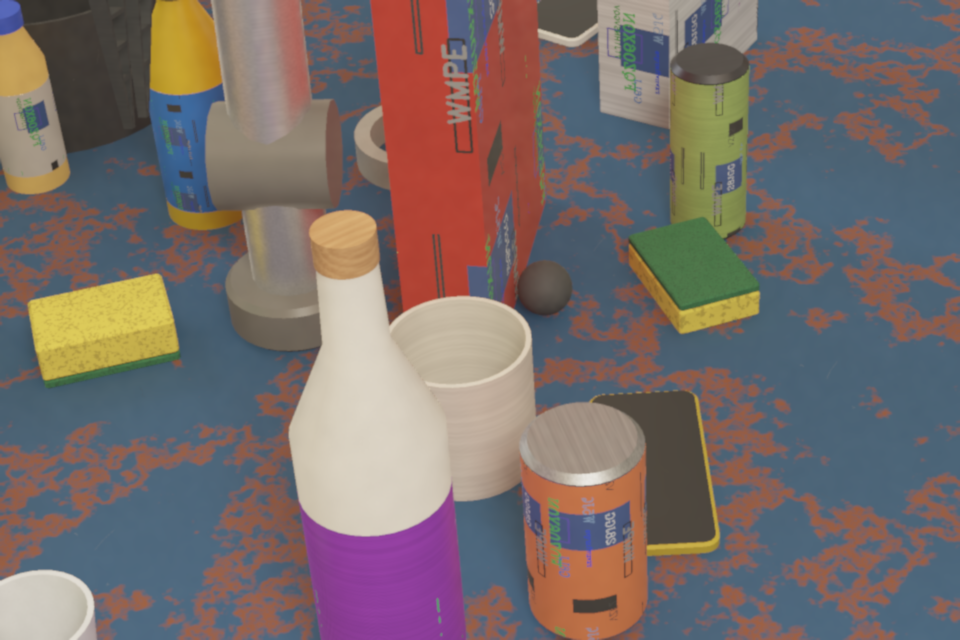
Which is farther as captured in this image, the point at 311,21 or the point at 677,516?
the point at 311,21

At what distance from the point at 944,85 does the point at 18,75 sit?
0.706 m

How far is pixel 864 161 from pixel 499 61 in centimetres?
35.9

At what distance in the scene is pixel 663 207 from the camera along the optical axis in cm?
140.0

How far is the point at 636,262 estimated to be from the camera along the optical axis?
1.326 metres

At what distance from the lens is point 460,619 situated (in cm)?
99.6

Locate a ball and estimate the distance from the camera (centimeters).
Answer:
[544, 287], 128.0 centimeters

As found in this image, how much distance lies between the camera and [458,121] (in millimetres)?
1145

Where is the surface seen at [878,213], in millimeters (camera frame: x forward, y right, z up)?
(1377, 283, 76)

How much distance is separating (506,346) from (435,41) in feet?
0.637

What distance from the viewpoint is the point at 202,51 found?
1336 mm

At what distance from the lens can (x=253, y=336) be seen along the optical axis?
128.7 cm

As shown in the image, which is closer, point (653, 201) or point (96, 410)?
point (96, 410)

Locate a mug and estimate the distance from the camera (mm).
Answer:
(481, 407), 1121 mm

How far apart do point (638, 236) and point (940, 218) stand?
8.69 inches

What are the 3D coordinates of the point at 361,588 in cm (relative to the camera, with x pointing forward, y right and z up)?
(94.5, -5.8, -13.1)

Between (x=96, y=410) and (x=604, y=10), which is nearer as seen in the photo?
(x=96, y=410)

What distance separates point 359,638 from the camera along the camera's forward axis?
38.12 inches

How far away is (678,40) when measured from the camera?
1.452 meters
